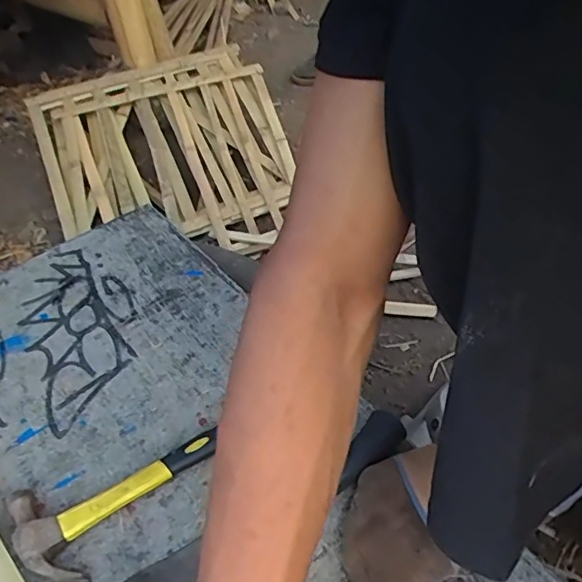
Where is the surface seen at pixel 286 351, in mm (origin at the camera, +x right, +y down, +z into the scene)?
(-2, 30, 276)

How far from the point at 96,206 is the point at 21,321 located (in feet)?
2.076

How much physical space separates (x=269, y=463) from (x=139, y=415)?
0.983 ft

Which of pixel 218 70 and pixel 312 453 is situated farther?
pixel 218 70

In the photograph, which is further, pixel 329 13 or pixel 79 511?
pixel 79 511

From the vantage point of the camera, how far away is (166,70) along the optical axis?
1.381 m

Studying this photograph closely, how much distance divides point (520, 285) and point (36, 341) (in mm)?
546

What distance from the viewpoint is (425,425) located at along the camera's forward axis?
0.779m

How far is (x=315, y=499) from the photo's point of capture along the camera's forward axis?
11.12 inches

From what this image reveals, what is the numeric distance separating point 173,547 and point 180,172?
2.883 ft

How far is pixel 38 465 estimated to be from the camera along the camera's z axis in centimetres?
50.4

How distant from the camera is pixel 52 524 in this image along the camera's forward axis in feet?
1.471

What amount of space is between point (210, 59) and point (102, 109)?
0.987ft

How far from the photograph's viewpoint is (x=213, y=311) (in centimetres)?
62.7

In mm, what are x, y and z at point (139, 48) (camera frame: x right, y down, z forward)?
(-363, -582, 1325)

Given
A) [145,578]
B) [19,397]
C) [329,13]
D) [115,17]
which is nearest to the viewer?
[329,13]

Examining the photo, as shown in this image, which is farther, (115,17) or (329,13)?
(115,17)

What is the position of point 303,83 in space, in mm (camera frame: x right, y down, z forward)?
(35, -560, 1491)

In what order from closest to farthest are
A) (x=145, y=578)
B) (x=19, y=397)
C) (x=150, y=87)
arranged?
1. (x=145, y=578)
2. (x=19, y=397)
3. (x=150, y=87)

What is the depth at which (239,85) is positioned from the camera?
1.327 meters

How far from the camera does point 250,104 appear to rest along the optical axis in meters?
1.303

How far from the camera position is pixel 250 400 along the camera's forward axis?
0.901 feet

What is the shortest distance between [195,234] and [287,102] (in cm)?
50.8
